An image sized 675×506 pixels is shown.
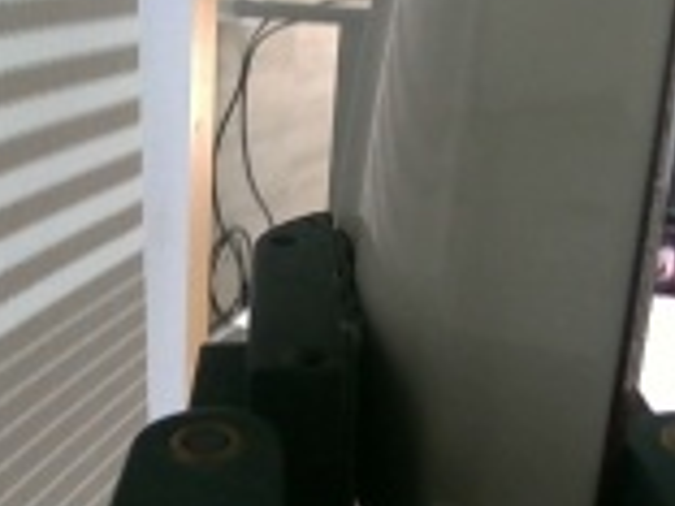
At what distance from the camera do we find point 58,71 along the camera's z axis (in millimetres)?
335

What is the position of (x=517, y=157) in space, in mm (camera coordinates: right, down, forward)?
(13, -7, 70)

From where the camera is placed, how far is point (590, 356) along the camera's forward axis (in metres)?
0.07

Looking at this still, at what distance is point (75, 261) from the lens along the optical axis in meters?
0.37

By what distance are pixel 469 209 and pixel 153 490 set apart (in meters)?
0.03

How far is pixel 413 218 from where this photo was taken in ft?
0.26

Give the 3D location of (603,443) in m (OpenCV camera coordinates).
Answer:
(0.020, 0.014, 0.071)

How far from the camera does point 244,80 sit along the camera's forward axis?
2076mm

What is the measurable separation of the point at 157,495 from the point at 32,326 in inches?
11.56

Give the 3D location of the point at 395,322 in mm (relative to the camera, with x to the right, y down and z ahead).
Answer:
(5, 6, 83)

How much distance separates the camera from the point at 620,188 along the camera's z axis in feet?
0.22

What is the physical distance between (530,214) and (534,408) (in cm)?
1.5

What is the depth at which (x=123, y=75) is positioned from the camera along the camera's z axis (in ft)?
1.24

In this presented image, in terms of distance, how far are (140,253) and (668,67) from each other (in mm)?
366

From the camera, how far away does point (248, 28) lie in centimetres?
205.9

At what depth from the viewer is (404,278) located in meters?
0.08
